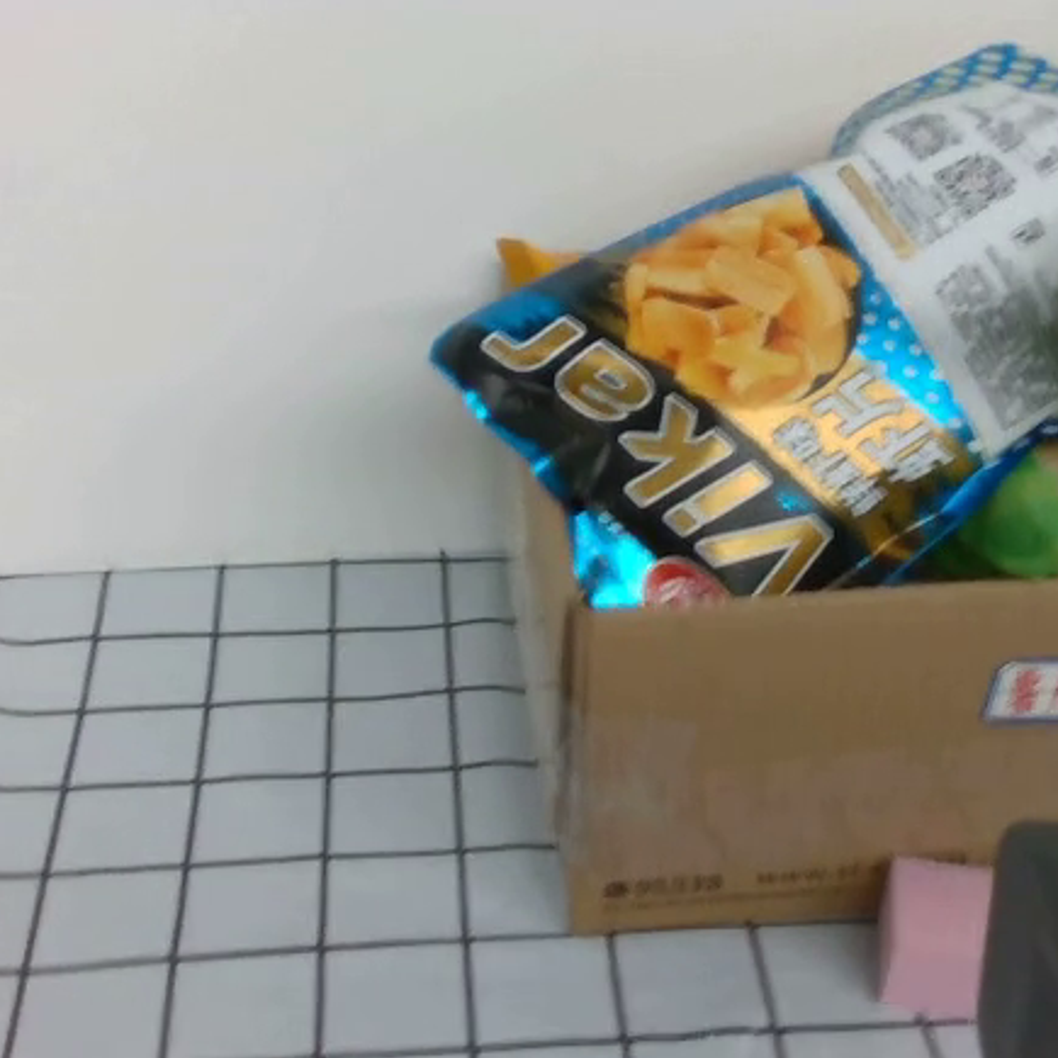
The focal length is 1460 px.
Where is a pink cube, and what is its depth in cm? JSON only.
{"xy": [935, 930], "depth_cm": 46.5}
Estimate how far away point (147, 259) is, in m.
0.56
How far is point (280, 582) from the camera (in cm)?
64.8
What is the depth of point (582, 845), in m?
0.47
